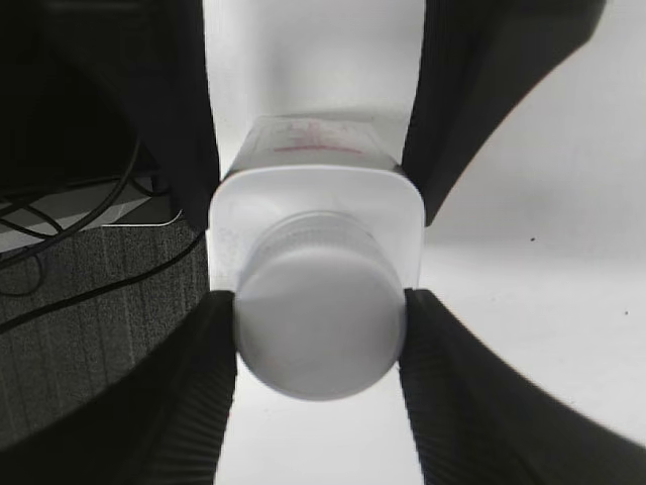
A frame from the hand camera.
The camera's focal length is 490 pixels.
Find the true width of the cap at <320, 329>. approximately 1.5in
